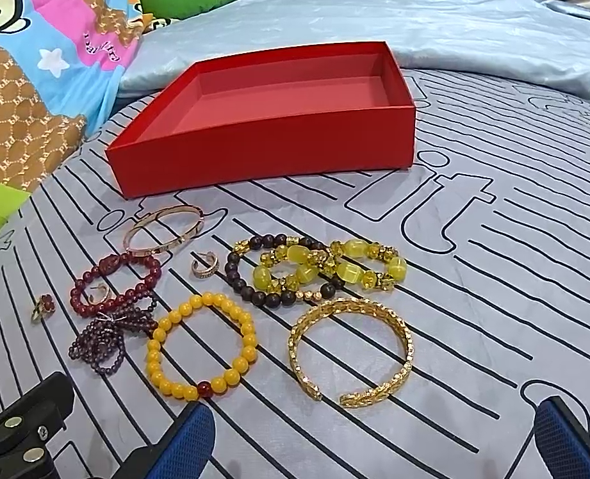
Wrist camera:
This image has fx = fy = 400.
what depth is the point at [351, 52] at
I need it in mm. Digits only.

455

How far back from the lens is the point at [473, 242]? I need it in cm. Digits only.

22.2

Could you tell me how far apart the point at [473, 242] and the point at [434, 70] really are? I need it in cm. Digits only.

34.0

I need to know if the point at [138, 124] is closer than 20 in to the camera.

yes

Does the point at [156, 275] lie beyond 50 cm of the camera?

no

